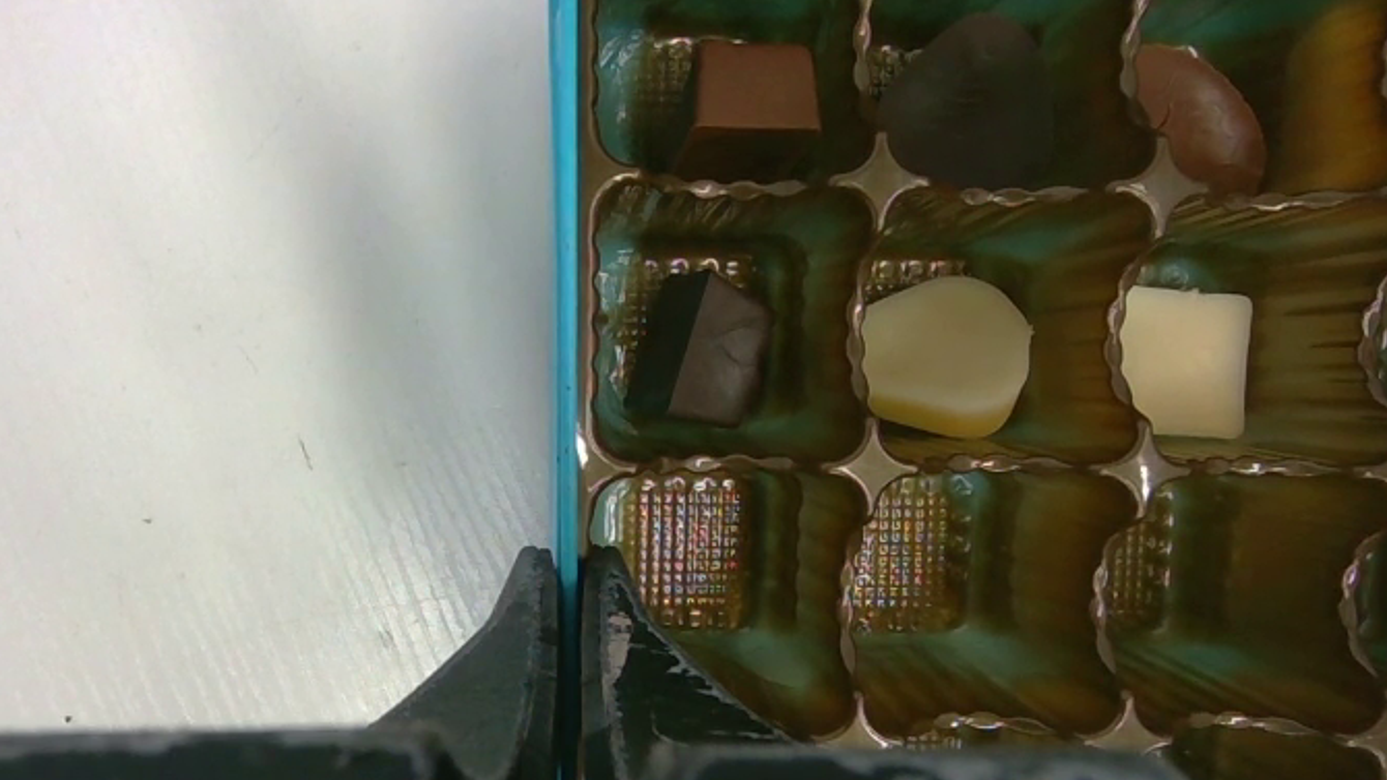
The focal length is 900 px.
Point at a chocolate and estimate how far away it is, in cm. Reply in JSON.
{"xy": [965, 108], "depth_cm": 17.4}
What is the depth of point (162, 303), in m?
0.196
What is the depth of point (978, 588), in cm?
19.0
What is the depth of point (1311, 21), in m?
0.172
